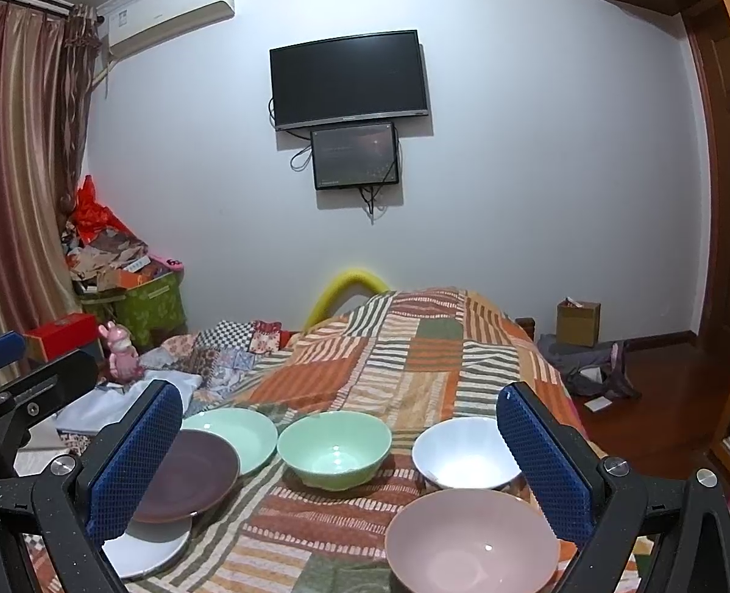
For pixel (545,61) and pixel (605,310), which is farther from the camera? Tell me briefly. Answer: The farther one is pixel (605,310).
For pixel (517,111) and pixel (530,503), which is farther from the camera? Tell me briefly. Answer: The farther one is pixel (517,111).
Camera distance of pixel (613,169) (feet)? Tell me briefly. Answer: Pixel (613,169) sits about 5.1 ft away.
